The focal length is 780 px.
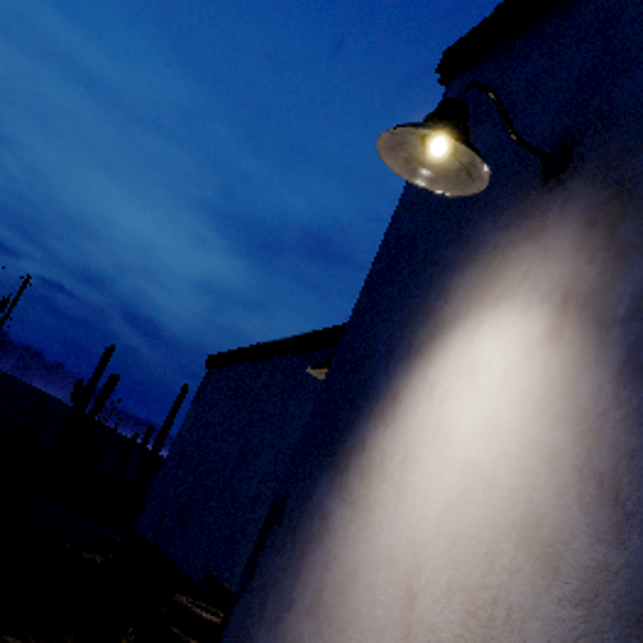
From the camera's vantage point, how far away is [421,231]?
426cm

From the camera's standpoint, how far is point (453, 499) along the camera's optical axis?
9.28 feet

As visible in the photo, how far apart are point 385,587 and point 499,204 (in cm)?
171

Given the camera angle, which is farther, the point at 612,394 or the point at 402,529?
the point at 402,529

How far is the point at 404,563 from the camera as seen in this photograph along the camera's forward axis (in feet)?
9.59

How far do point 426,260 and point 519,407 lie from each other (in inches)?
56.1

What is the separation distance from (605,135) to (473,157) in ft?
1.70

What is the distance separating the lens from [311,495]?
155 inches

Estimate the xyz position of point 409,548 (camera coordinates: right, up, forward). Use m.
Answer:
(0.30, -0.80, 2.94)

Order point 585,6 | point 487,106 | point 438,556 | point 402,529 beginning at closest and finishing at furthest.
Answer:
1. point 438,556
2. point 402,529
3. point 585,6
4. point 487,106

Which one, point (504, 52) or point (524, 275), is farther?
point (504, 52)

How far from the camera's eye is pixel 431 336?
11.7 ft

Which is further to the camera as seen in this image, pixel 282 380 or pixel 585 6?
pixel 282 380

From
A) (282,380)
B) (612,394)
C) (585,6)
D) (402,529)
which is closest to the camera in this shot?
(612,394)

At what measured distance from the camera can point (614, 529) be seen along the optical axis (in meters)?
2.12

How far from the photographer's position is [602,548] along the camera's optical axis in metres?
2.13

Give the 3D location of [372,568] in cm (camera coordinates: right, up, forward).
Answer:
(18, -92, 310)

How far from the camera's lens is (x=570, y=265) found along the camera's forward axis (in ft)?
9.31

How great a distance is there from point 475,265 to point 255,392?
27.8 feet

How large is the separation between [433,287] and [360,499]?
41.3 inches

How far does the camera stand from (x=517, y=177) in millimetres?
3538

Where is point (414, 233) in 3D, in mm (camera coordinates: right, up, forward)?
(502, 509, 4340)

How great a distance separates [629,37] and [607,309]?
1.37 m
